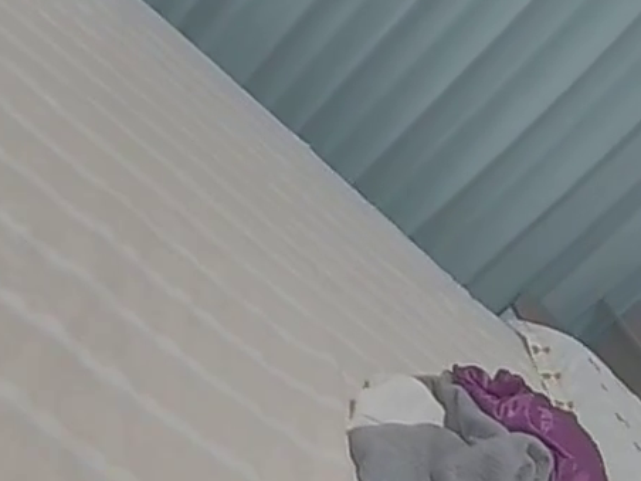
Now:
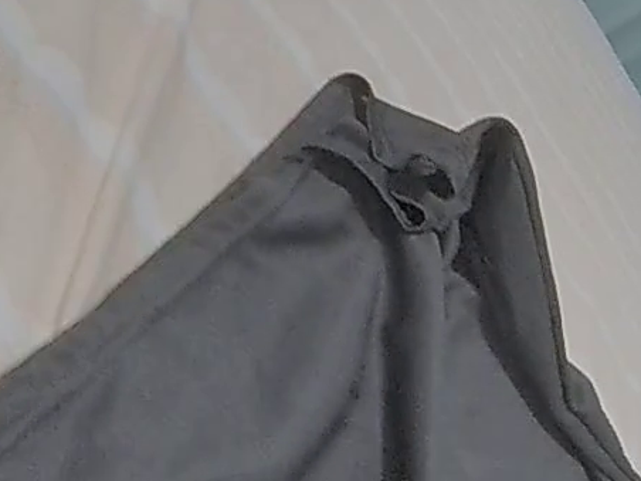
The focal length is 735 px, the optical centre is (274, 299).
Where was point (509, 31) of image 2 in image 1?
[45, 43]
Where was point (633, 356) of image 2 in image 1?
[182, 269]
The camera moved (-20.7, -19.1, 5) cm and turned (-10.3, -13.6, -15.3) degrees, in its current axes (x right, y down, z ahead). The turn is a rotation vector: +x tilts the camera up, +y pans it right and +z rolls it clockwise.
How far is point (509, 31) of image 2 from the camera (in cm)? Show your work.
Same point in image 1: (45, 43)
Lens distortion: too large to triangulate
Depth ≈ 69.0 cm
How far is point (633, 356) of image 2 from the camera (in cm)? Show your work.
Same point in image 1: (182, 269)
Lens distortion: too large to triangulate
Depth ≈ 58.4 cm
